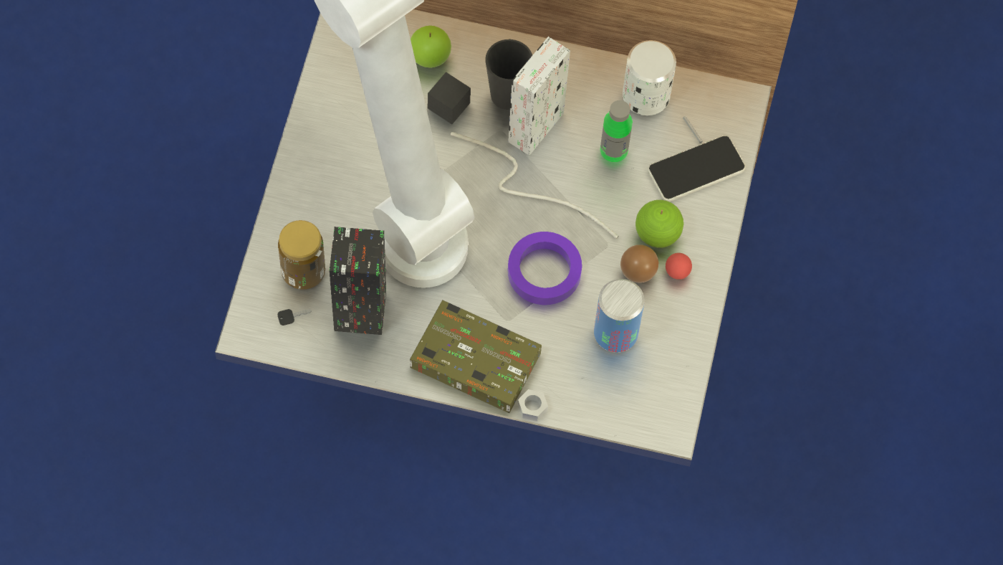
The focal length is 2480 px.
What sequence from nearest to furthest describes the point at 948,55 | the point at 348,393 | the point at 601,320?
the point at 601,320 → the point at 348,393 → the point at 948,55

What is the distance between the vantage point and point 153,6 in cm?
469.2

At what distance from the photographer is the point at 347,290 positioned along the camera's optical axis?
352.1 centimetres

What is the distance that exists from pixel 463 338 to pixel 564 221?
260mm

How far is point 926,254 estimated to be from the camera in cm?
451.3

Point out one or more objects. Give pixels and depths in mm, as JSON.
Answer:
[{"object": "ball", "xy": [678, 266], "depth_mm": 3672}, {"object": "box", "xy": [538, 95], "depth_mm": 3638}]

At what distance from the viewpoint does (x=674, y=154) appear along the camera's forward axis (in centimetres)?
378.8

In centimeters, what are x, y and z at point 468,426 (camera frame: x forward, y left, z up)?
(434.4, 5.7, -25.3)

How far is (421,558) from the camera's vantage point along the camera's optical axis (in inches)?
166.85

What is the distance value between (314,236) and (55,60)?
1.233m

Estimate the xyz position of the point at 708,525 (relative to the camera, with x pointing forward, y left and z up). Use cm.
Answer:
(427.9, -35.9, -41.9)

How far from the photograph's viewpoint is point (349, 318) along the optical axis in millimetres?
3608

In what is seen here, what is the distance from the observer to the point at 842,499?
430.6 cm

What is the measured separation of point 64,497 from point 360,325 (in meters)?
0.896

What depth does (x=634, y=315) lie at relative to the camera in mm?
3545

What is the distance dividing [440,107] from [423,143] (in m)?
0.357

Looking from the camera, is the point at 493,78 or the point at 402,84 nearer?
the point at 402,84

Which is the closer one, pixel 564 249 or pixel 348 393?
pixel 564 249
